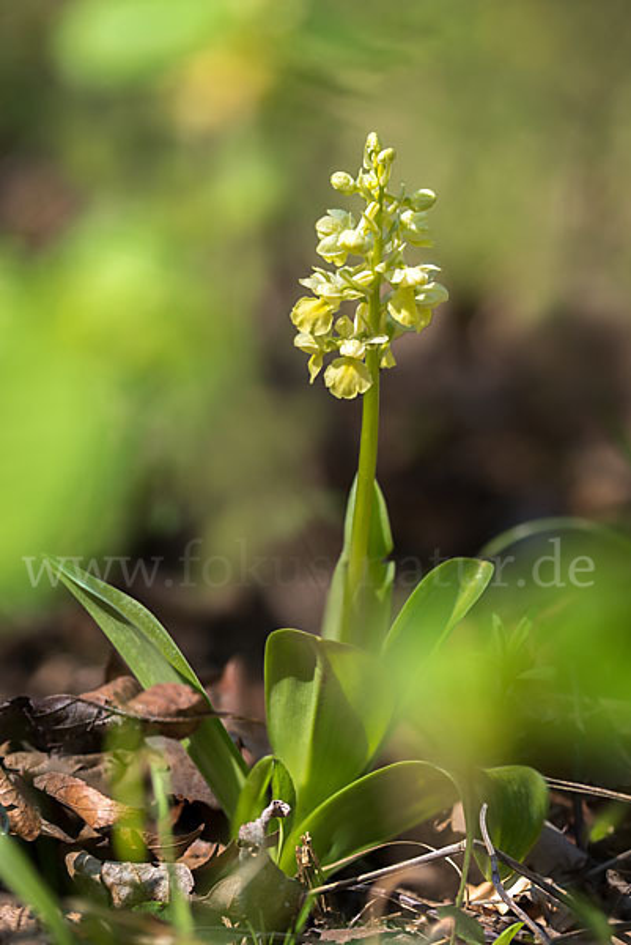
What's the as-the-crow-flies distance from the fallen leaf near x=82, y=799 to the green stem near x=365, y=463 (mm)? 115 millimeters
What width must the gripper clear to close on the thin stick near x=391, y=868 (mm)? 2 millimeters
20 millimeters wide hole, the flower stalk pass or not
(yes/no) no
